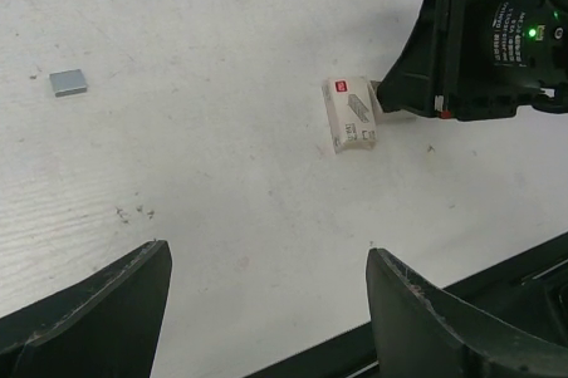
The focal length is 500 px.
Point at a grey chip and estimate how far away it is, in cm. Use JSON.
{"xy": [68, 82], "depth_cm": 30.1}
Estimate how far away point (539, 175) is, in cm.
44.6
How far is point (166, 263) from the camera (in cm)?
15.0
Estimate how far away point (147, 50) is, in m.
0.326
